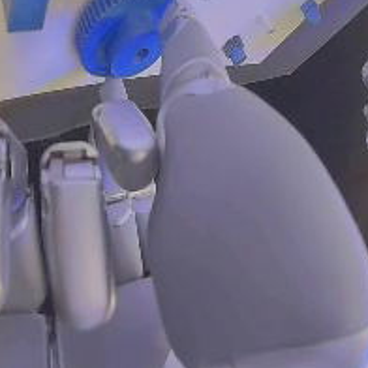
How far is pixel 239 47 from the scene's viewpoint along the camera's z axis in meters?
0.23

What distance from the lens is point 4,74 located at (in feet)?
0.35

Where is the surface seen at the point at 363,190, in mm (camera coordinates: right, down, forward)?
(759, 52, 927)

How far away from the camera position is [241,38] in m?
0.24

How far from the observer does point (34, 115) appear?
0.16m

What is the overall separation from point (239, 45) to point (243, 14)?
33 millimetres

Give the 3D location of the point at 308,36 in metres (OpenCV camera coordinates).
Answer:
(0.250, -0.225, 0.426)

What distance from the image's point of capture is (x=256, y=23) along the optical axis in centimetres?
23.2

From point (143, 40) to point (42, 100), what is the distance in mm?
85

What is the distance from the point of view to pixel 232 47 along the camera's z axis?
0.23m

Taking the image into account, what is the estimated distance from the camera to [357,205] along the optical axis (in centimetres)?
95.0

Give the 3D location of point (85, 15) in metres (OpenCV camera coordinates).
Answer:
(-0.048, -0.062, 0.103)

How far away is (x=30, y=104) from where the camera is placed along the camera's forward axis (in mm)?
147

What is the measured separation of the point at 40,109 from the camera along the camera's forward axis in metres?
0.16
